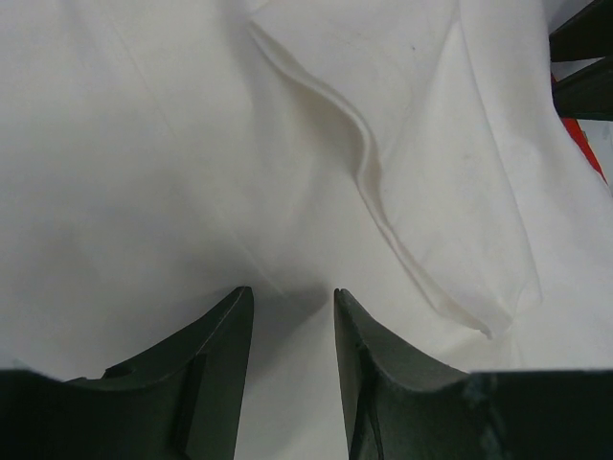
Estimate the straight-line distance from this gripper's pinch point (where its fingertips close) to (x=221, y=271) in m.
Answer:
0.029

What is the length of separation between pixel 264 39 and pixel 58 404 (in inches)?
5.08

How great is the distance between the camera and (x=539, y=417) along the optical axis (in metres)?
0.031

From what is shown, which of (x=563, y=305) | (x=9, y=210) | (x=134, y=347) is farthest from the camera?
(x=563, y=305)

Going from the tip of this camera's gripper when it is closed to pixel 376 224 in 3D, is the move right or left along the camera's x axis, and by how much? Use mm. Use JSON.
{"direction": "right", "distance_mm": 37}

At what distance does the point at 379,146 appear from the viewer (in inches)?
6.24

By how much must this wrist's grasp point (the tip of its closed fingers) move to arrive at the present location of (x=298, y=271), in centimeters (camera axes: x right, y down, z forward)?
(0.2, -0.8, 1.1)

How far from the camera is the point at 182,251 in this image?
5.52 inches

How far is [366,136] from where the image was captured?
0.155 meters

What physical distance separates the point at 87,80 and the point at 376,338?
118 mm

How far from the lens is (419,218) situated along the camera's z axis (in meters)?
0.174

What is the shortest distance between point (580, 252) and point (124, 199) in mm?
245

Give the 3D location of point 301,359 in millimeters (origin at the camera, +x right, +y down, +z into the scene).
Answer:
(-5, 57, 169)

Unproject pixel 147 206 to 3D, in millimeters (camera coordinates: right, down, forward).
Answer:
(-59, -9, 132)

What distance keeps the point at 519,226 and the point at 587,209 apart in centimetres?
5.3

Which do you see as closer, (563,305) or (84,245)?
(84,245)

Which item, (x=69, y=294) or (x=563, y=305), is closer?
(x=69, y=294)

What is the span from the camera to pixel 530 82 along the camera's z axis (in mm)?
178

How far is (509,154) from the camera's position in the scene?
7.27 inches

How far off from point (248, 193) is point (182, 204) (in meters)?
0.025

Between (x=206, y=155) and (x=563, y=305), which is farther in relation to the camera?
(x=563, y=305)

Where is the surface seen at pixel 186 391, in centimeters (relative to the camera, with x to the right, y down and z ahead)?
(-2.3, 2.9, 6.8)

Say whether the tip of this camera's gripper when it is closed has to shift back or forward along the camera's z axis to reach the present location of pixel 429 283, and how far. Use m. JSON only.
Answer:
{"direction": "forward", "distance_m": 0.037}

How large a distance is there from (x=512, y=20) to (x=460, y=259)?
0.113 meters

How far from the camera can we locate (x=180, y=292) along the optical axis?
0.470 feet

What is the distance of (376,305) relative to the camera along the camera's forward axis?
0.580 feet

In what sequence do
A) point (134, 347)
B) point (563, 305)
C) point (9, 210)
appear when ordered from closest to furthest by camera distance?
point (9, 210) < point (134, 347) < point (563, 305)
